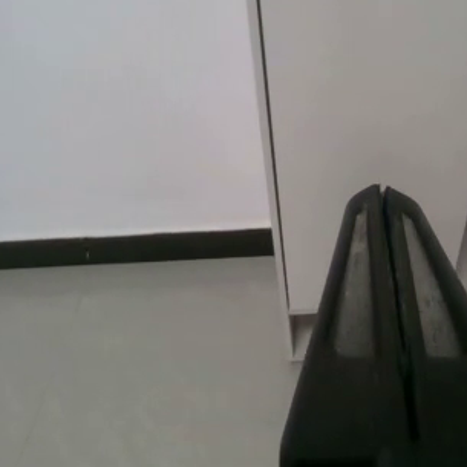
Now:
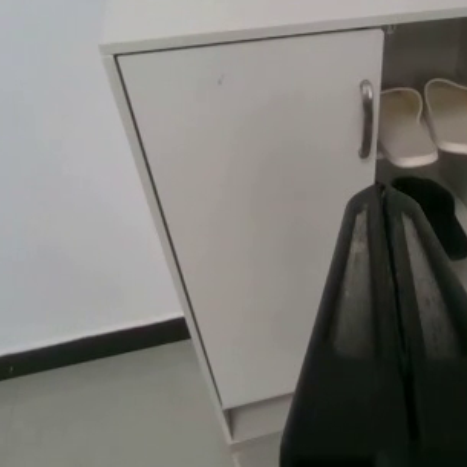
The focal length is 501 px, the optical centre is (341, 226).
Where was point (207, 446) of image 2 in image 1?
[266, 362]
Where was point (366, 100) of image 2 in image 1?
out of view
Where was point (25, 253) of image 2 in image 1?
[115, 123]
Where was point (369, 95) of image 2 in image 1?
out of view
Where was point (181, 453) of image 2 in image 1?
[238, 364]
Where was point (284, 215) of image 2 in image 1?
[400, 49]
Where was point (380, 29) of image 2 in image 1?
out of view
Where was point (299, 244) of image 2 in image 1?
[410, 97]
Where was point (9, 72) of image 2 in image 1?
out of view
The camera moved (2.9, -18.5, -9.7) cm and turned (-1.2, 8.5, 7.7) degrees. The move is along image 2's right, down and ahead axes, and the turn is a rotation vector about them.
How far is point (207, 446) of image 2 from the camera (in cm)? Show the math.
In image 1: (266, 362)
Lens distortion: small
With the camera's turn undone = (266, 362) rotated by (1.2, -8.5, -7.7) degrees = (208, 369)
Shift in y = 369 - 446 = -77 px
Pixels from centre = 369 - 226 = 143 px
Depth = (focal length · move down - pixels from centre · move ahead) / shift = (501 · (-18.5) - 143 · (-9.7)) / (-77) = (-9268.5 - (-1387.1)) / (-77) = -7881.4 / (-77) = 102.4 cm
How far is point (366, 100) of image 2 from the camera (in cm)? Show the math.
In image 1: out of view, so can't triangulate
Depth by eye ≈ 53.5 cm
